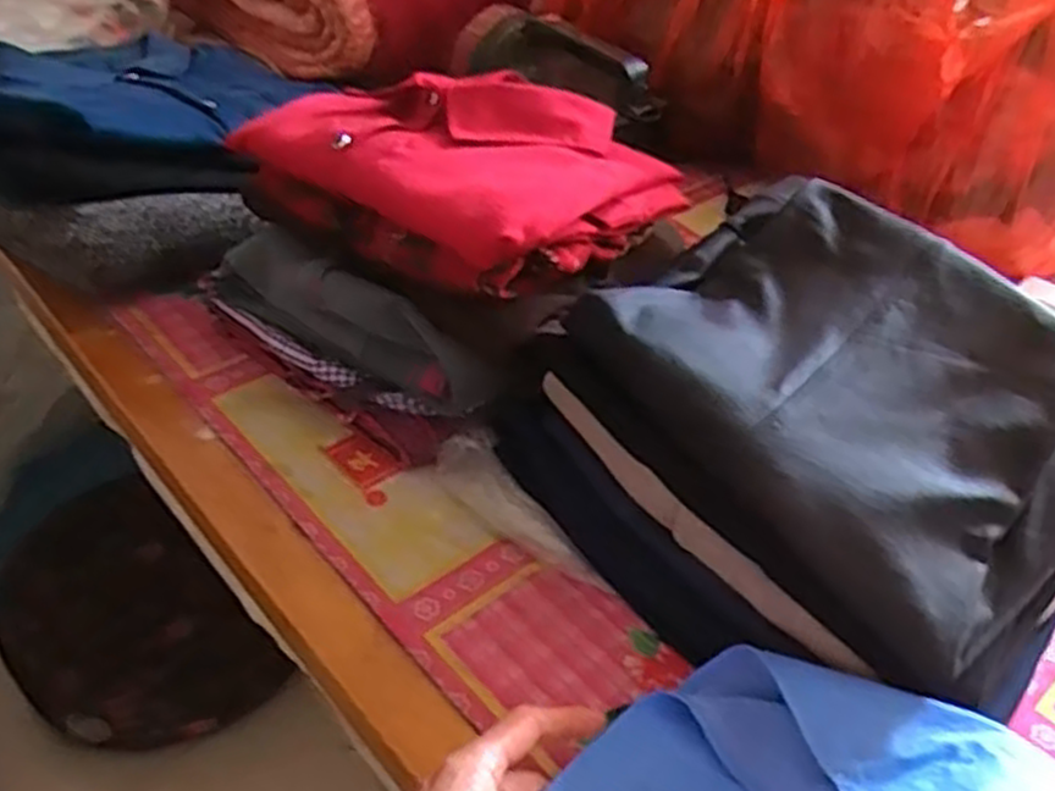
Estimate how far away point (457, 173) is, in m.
0.61
